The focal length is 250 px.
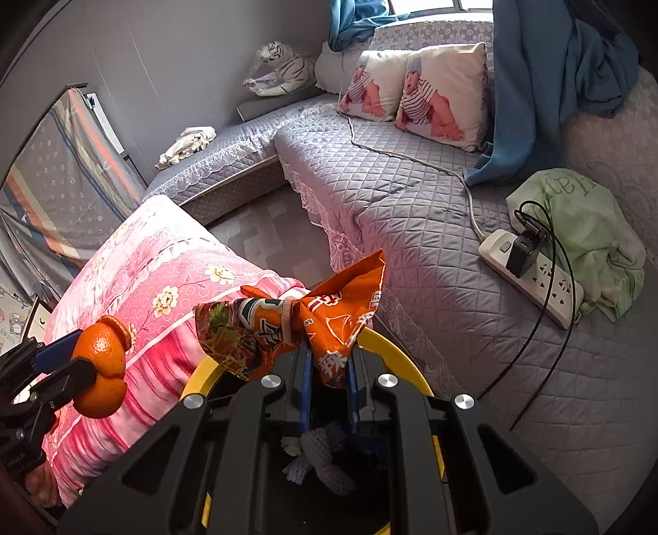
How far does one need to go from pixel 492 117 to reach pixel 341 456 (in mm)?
930

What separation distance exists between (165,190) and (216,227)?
0.427 m

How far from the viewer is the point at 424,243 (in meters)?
0.417

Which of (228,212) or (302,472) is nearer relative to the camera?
(302,472)

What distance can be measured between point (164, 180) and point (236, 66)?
1258 millimetres

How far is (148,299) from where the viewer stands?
296 mm

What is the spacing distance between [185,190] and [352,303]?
1.490 metres

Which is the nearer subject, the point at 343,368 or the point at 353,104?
the point at 343,368

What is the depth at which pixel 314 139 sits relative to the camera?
0.874 m

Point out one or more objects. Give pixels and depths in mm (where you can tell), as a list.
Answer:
- green cloth (584, 222)
- power strip (531, 272): 290 mm
- crumpled orange snack wrapper (288, 325): 118 mm

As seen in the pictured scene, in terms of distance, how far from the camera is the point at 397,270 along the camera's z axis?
46.3cm

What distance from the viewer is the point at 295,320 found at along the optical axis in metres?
0.118

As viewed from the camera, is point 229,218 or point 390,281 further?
point 229,218

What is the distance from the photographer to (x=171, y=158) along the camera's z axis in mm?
1467

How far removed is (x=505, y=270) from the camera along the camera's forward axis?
31.4 cm

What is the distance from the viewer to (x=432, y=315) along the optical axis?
385mm

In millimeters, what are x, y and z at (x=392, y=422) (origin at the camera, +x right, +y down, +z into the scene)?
(19, 46, 63)

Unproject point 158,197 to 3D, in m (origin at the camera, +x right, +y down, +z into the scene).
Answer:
(-0.575, -0.236, 0.691)
